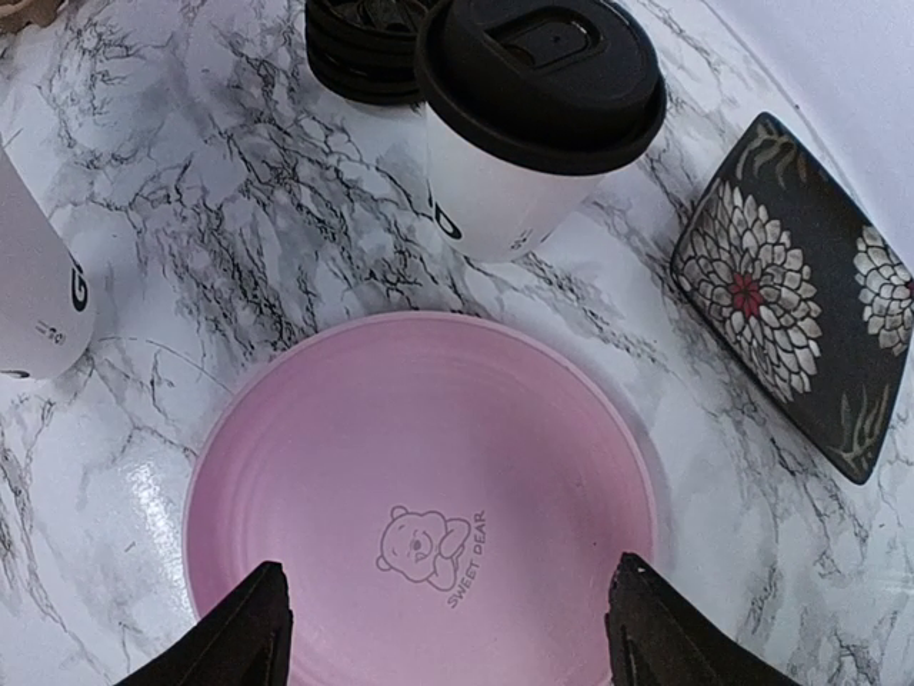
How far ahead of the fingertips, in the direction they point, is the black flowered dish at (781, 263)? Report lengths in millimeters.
191 mm
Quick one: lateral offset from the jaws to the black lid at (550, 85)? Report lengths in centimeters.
Right 2.9 cm
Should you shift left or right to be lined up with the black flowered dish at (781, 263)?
Right
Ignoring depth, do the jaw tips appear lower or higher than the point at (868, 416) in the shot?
Lower
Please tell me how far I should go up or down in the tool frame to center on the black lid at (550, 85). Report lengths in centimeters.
Up 9.8 cm
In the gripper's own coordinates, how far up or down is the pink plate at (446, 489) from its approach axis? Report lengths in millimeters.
Down 62 mm
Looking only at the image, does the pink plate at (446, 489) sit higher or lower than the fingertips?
Higher
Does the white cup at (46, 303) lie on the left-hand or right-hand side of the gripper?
Left
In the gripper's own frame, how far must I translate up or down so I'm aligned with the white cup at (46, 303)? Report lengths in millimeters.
Up 36 mm
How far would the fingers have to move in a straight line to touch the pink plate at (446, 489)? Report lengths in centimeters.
11.5 cm
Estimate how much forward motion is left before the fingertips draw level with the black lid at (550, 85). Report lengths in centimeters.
8.1 cm
